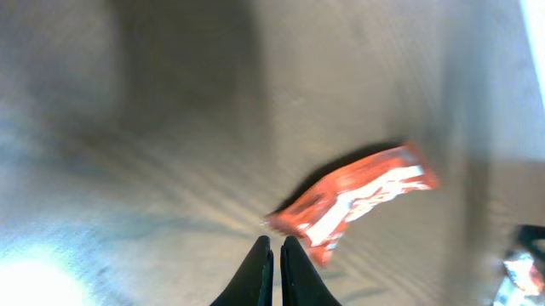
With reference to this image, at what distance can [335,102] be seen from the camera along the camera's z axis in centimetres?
22.3

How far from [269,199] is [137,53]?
12.0cm

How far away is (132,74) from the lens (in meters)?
0.137

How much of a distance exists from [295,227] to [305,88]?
0.340 feet

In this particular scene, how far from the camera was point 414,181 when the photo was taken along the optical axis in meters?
0.289

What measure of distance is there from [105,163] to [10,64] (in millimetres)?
53

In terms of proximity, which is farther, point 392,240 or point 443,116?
point 443,116

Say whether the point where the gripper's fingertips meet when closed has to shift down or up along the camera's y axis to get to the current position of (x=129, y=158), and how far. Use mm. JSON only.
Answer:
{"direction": "up", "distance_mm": 31}

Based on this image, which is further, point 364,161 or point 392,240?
point 392,240

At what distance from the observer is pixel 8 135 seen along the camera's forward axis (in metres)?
0.113

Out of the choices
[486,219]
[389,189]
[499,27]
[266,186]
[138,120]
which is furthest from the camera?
[486,219]

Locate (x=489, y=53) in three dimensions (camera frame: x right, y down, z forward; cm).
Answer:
(31.4, -14.5, 40.0)

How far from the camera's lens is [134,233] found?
145 millimetres

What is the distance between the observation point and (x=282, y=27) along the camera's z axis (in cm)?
18.6

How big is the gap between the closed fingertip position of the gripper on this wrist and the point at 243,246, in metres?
0.098

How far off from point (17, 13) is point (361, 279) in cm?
30.8

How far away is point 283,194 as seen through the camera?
20.2 centimetres

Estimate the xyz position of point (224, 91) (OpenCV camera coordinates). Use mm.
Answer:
(-30, -37, 167)

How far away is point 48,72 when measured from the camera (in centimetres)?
11.8

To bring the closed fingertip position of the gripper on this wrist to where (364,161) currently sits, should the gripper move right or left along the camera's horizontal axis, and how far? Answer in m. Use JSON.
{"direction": "right", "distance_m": 0.082}

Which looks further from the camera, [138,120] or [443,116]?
[443,116]

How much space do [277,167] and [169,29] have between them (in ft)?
0.354

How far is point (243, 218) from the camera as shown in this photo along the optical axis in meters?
0.184

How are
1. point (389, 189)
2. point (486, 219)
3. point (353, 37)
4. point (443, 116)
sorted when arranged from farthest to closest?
point (486, 219) > point (443, 116) > point (389, 189) > point (353, 37)

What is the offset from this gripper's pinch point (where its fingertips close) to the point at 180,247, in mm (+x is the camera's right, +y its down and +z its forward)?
(-54, 22, 66)

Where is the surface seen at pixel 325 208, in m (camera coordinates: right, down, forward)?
(0.041, 0.044, 0.220)
